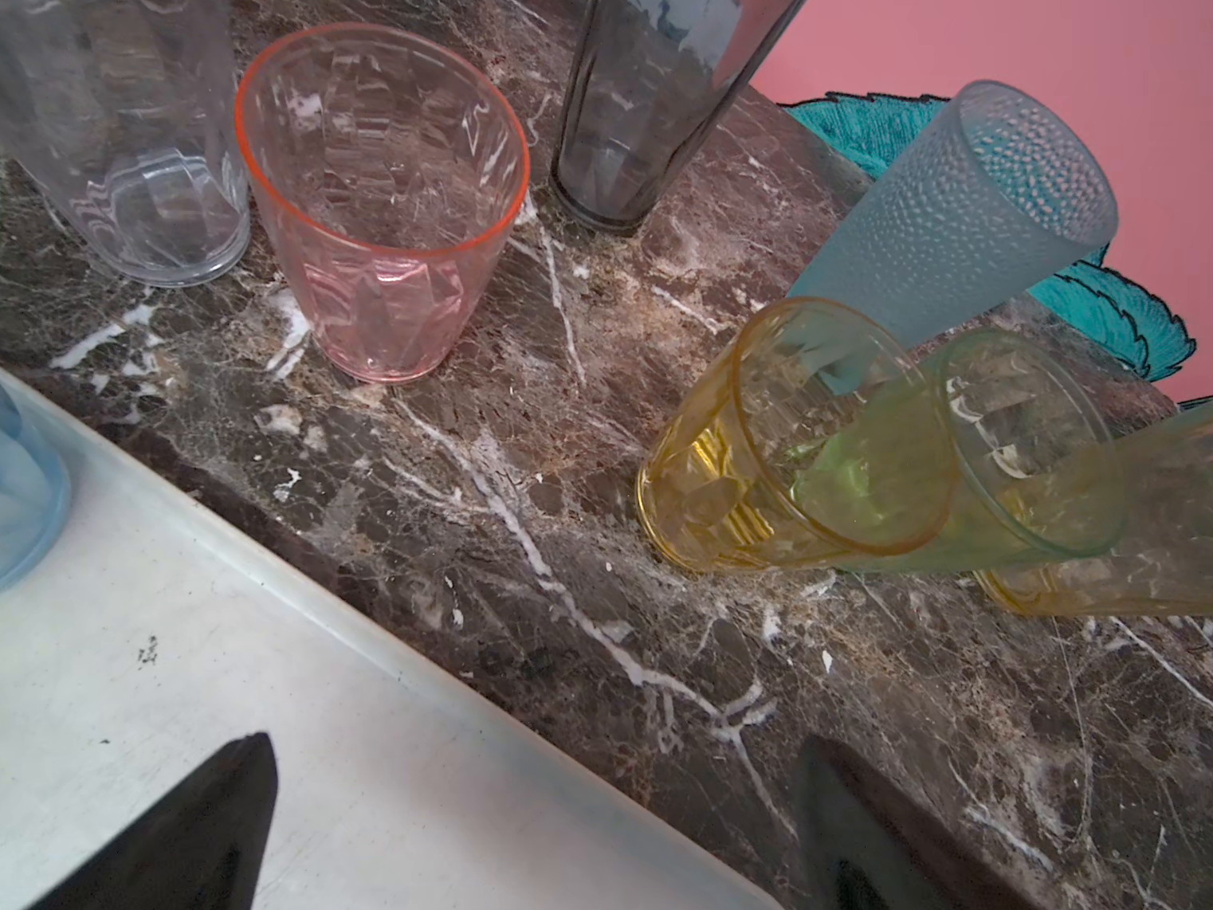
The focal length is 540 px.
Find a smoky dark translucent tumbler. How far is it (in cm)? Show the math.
Location: (682, 29)
Endpoints: (587, 14), (724, 111)
Apparent span = sqrt((724 - 587)^2 + (111 - 14)^2) = 168 px
Real span: about 7.0 cm
Distance from the camera = focal length * real span / apparent span = 540 * 7.0 / 168 = 22.5 cm
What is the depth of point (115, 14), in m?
0.135
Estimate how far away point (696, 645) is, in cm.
22.9
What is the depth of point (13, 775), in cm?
15.4
